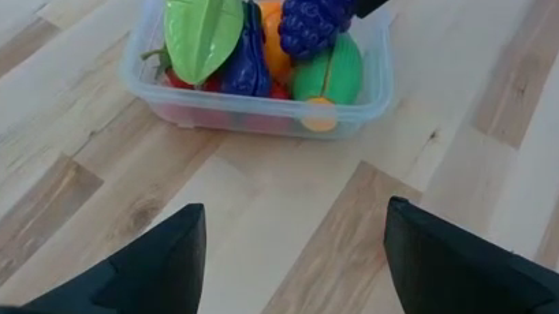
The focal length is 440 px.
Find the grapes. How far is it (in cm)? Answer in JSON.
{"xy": [319, 6], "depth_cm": 27.7}
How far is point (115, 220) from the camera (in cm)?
28.0
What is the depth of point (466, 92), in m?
0.35
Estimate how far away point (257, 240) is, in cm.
27.5
